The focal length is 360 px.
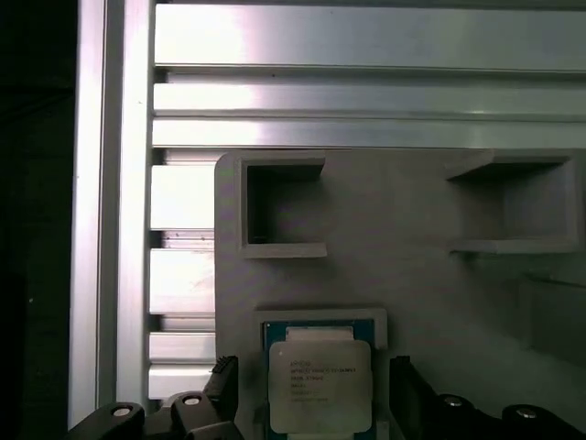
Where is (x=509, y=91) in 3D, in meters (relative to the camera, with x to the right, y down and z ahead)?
(0.108, -0.066, 0.178)

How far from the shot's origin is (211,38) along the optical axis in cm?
17.7

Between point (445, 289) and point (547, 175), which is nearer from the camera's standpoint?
point (547, 175)

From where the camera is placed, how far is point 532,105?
0.18 meters

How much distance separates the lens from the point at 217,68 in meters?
0.18

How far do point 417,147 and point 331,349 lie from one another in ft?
0.34

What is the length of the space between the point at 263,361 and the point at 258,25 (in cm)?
15.9

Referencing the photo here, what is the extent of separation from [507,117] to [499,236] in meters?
0.06

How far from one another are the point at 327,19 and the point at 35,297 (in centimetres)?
113.6

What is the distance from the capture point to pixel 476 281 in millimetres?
167

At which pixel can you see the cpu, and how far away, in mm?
(320, 386), 149 mm

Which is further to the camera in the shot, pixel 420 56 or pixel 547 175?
pixel 420 56

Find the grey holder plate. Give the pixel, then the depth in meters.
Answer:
(412, 276), 0.167 meters

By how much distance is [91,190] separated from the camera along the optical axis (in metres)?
0.17

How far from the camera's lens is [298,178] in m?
0.16

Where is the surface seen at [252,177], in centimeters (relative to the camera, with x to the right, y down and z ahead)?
(-1.6, -1.9, 14.5)

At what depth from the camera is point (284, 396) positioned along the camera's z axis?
0.15m

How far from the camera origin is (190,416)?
0.10 m

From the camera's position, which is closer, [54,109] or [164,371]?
[164,371]
